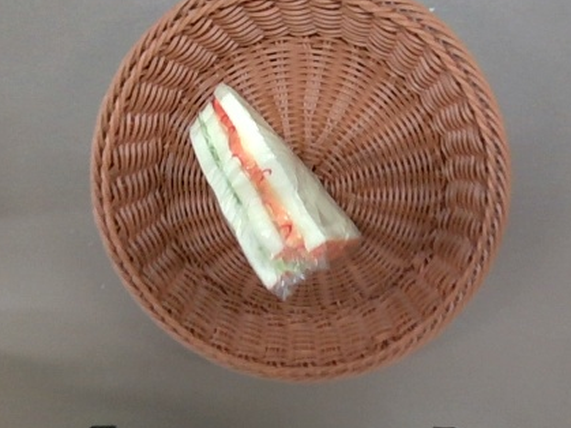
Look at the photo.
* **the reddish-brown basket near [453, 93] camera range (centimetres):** 35.7
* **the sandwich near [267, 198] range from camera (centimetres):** 32.6
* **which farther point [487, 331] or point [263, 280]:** point [487, 331]
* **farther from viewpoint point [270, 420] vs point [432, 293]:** point [270, 420]
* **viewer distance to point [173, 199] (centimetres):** 42.7
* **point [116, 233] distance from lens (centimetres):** 39.0
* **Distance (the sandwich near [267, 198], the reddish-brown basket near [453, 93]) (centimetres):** 14.6
